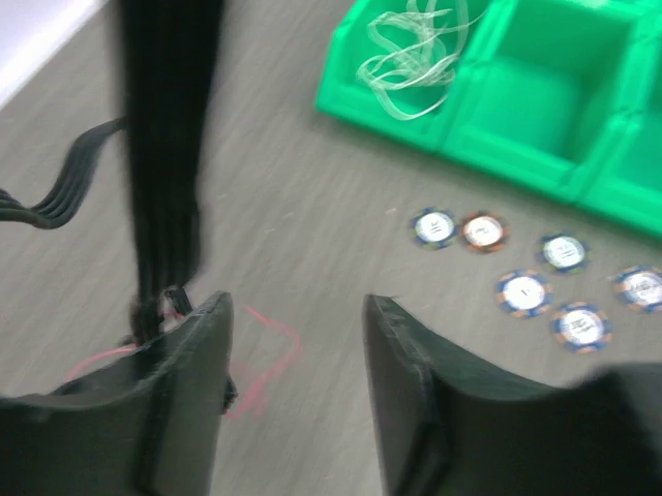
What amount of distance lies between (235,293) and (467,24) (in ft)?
1.184

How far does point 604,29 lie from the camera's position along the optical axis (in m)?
0.416

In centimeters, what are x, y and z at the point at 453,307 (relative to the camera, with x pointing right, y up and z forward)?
(9.8, -4.8, 36.4)

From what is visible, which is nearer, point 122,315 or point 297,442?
point 297,442

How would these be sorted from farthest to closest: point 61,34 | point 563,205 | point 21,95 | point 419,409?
point 61,34
point 21,95
point 563,205
point 419,409

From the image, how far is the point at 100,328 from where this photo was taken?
0.350 metres

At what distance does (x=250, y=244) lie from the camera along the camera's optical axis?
1.262ft

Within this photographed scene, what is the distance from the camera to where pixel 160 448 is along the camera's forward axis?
0.069m

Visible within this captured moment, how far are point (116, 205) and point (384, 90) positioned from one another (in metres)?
0.265

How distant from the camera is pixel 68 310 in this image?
0.355 meters

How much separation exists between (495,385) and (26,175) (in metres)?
0.474

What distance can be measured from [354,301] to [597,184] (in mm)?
216

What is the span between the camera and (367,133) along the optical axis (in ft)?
1.441

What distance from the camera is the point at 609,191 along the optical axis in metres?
0.365

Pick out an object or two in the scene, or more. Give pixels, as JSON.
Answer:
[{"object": "flat black cable", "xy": [169, 144]}, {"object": "thin red cable", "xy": [297, 346]}]

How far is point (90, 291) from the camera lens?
0.363m

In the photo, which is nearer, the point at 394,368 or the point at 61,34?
the point at 394,368

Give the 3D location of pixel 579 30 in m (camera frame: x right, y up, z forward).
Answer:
(0.234, 0.205, 0.426)
